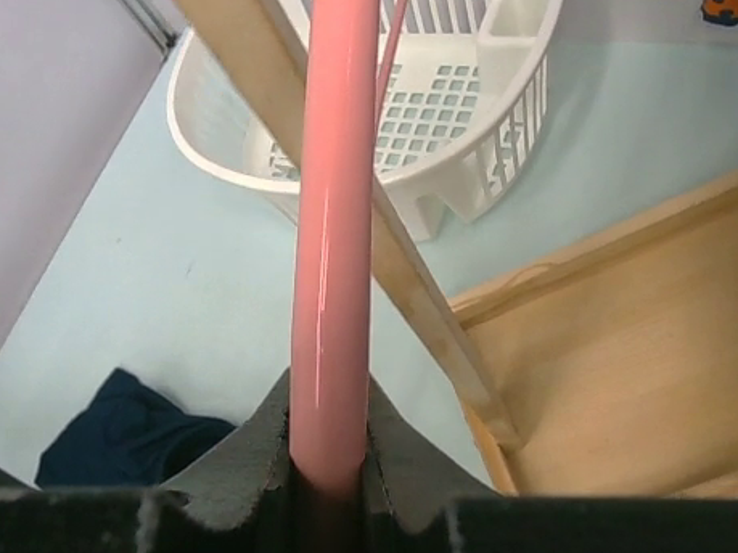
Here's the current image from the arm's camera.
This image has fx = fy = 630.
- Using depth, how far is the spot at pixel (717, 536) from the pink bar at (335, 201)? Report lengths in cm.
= 6.6
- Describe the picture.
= A gripper's view shows a glossy pink bar up close, with a white plastic basket, a wooden tray-like object and a dark cloth on a pale blue surface.
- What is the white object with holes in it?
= A plastic basket
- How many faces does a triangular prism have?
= Five faces
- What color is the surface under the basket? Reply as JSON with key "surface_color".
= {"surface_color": "pale blue"}
